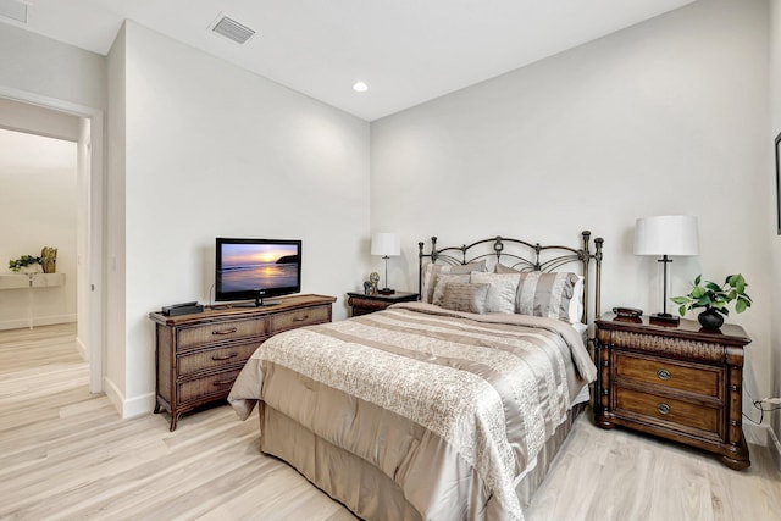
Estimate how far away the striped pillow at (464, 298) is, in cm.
288.4
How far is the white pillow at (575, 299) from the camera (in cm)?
282.6
